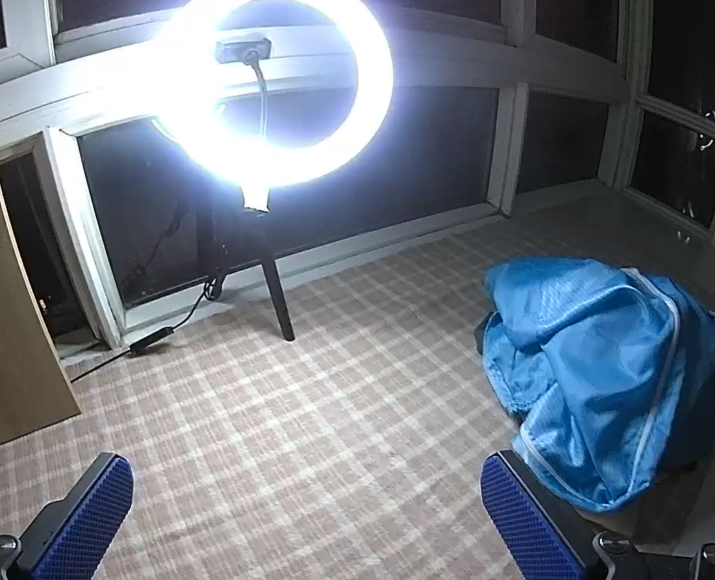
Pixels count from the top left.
From the lens, the crumpled blue jacket near (x=600, y=373) is about 39 centimeters away.
Looking at the spot at (x=458, y=147) and the checked cloth near (x=300, y=414), the one further back is the spot at (x=458, y=147).
The photo places the spot at (x=540, y=356) at a depth of 46 centimeters.
The spot at (x=364, y=277) and the spot at (x=494, y=169) differ in depth, and the closer of them is the spot at (x=364, y=277).
